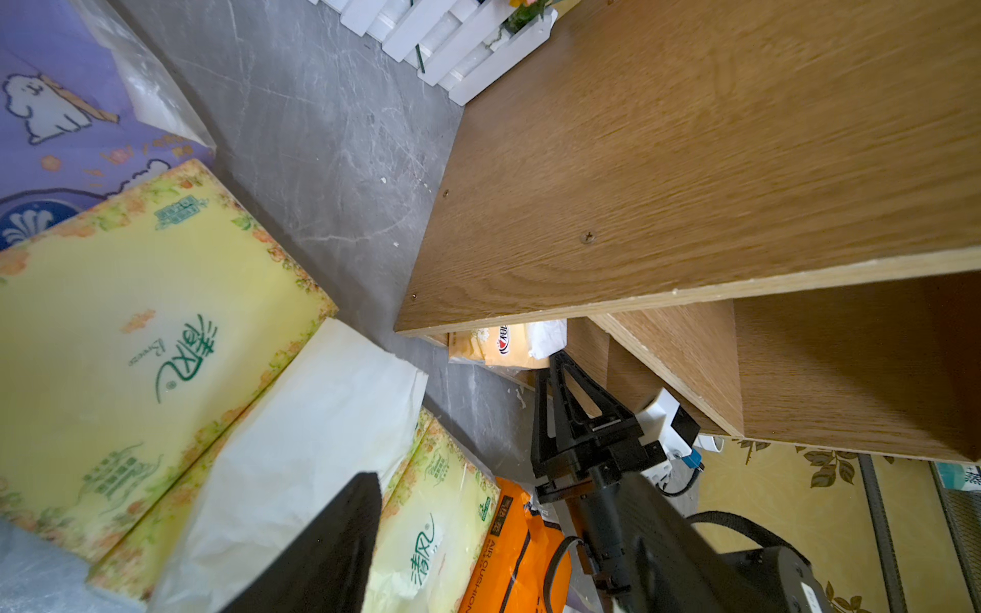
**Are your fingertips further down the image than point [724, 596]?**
No.

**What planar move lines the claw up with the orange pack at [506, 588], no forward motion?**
Translate 0.9 centimeters to the right and 17.7 centimeters down.

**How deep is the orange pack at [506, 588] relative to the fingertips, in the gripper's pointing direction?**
Approx. 5.9 centimeters.

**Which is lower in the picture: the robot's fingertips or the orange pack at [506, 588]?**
In the picture, the orange pack at [506, 588] appears lower than the robot's fingertips.

